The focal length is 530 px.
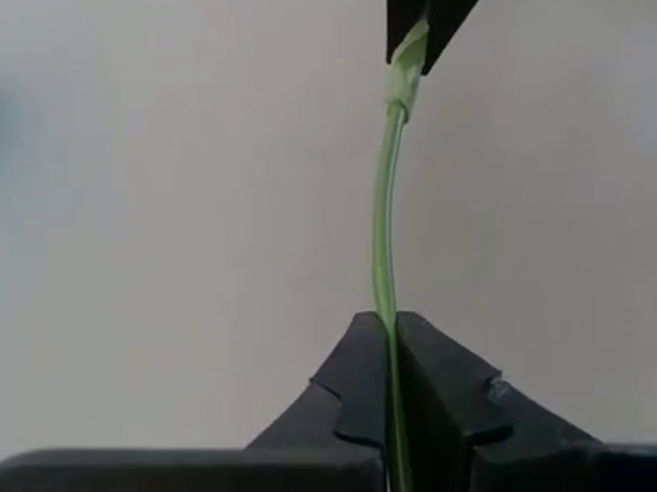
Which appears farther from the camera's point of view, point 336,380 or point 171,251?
point 171,251

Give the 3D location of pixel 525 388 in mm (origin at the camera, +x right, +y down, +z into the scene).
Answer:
(92, 67, 245)

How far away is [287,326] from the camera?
262 mm

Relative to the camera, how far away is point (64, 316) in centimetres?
26.7

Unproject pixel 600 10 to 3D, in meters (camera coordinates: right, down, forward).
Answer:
(0.194, -0.168, 0.372)

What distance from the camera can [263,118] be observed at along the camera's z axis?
33.0 centimetres

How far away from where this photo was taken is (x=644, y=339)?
25.5 cm

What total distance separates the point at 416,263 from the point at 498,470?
0.758 feet

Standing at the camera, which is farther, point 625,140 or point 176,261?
point 625,140

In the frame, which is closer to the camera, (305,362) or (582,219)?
(305,362)

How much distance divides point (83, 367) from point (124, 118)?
6.28 inches

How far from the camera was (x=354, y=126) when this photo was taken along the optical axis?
0.325 metres

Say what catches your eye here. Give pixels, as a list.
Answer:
- bare green stem [383, 287]

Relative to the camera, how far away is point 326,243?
0.934 feet

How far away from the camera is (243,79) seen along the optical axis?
0.347 metres

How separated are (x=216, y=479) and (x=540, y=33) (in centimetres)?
39.6

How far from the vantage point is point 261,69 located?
35.1cm

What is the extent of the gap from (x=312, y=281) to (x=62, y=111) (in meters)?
0.201
